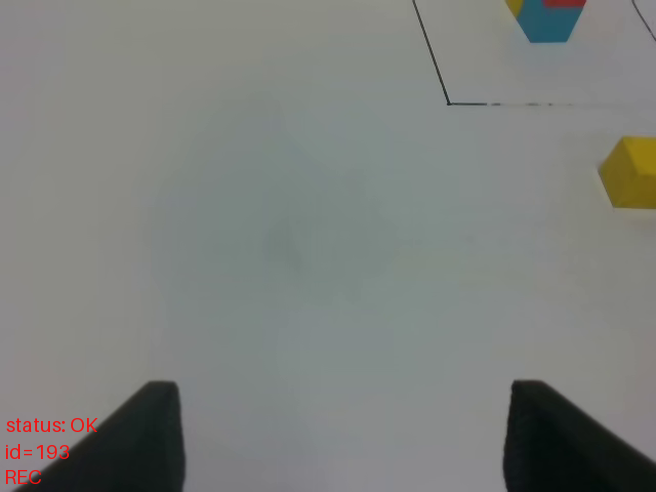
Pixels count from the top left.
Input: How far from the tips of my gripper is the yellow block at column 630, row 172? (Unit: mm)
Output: 340
